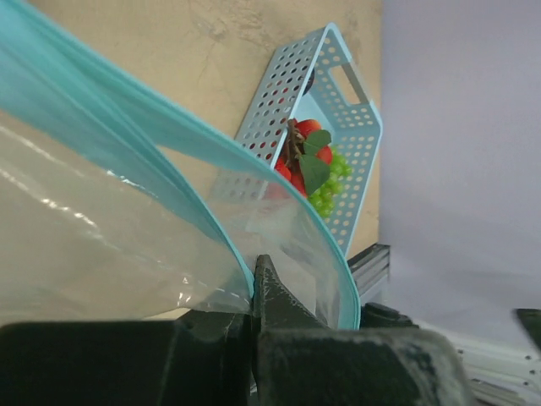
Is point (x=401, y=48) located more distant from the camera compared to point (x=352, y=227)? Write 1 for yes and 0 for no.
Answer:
1
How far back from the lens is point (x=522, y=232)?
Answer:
24.9 inches
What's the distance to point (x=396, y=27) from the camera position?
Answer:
28.2 inches
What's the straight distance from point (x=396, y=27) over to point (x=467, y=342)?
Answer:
25.3 inches
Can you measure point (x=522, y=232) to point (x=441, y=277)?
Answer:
7.5 inches
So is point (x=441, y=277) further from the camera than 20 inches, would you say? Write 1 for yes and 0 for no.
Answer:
1
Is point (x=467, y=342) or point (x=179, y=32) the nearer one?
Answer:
point (x=179, y=32)
